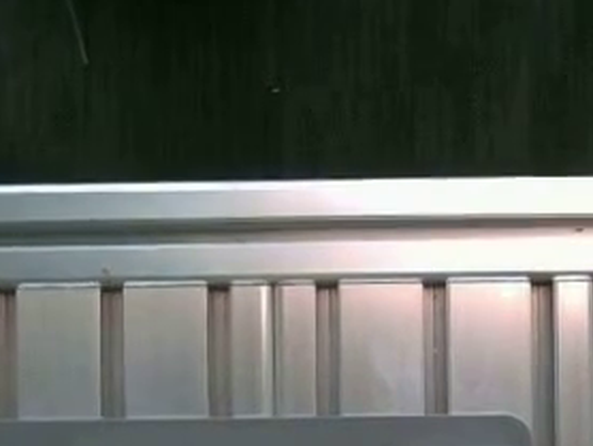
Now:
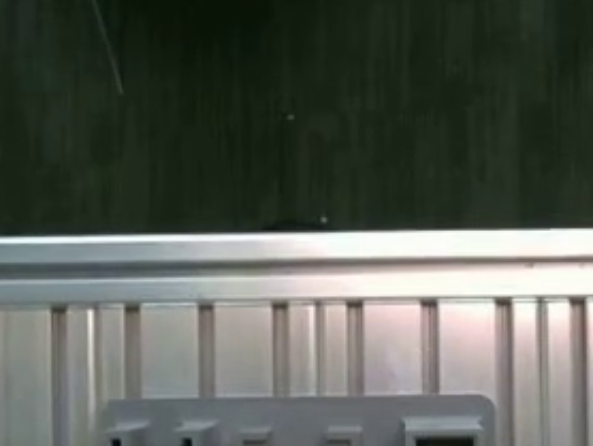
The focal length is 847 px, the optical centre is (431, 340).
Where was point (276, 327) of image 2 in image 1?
[213, 319]
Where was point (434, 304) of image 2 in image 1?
[441, 284]
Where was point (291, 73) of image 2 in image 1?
[275, 41]
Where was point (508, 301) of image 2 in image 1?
[549, 281]
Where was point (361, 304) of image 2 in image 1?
[336, 284]
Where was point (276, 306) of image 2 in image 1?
[213, 287]
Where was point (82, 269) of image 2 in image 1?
out of view
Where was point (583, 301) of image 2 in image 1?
out of view
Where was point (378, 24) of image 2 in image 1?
out of view
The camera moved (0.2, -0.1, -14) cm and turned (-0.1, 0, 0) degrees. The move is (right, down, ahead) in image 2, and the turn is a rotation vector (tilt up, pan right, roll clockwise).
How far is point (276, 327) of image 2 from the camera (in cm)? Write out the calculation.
Same point in image 1: (213, 319)
Lens distortion: small
Corrected for the turn = (213, 319) rotated by (0.1, 0, 0) degrees = (213, 318)
Shift in x = 213 - 276 = -63 px
Pixels from centre = 213 - 431 = -218 px
Depth = (focal length × move right - pixels from centre × move ahead) / shift = (847 × 0.2 - (-218) × (-14)) / (-63) = (169.4 - 3052) / (-63) = -2882.6 / (-63) = 45.8 cm
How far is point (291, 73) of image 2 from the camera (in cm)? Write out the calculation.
Same point in image 1: (275, 41)
Lens distortion: small
Corrected for the turn = (275, 41) rotated by (0.1, 0, 0) degrees = (275, 39)
Shift in y = 39 - 73 = -34 px
Pixels from centre = 39 - 340 = -301 px
Depth = (focal length × move down - pixels from centre × move ahead) / shift = (847 × (-0.1) - (-301) × (-14)) / (-34) = (-84.7 - 4214) / (-34) = -4298.7 / (-34) = 126.4 cm
